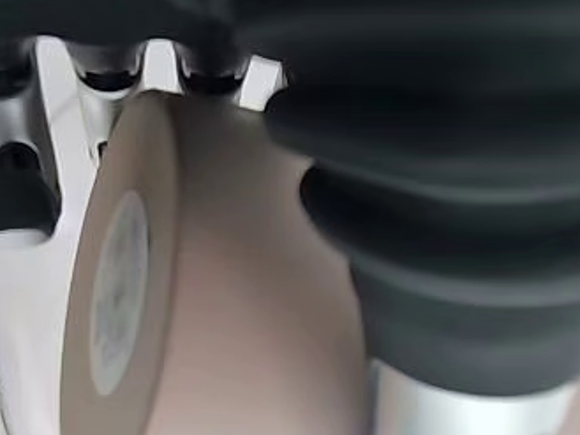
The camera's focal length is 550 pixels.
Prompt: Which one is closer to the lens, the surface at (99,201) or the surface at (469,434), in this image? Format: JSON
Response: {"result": "surface at (469,434)"}

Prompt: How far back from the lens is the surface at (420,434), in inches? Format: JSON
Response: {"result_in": 3.0}

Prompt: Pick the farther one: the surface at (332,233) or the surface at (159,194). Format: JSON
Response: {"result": "surface at (159,194)"}

